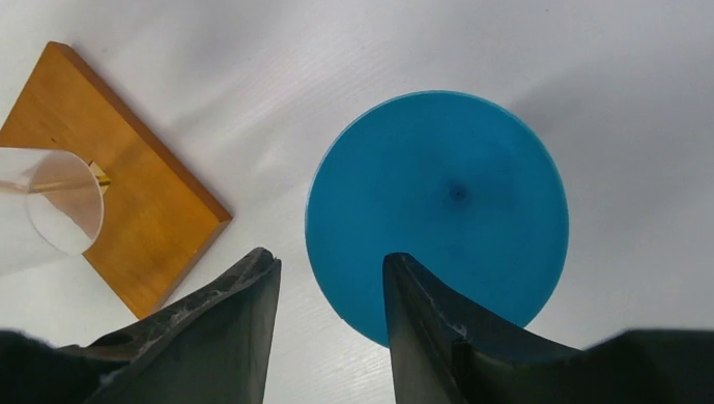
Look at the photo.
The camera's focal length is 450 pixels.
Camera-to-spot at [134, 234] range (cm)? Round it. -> ~36 cm
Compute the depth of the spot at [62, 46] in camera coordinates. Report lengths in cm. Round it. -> ~36 cm
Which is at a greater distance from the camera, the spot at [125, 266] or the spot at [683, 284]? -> the spot at [125, 266]
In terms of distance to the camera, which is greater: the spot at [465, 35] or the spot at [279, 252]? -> the spot at [279, 252]
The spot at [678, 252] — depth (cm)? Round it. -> ~28 cm
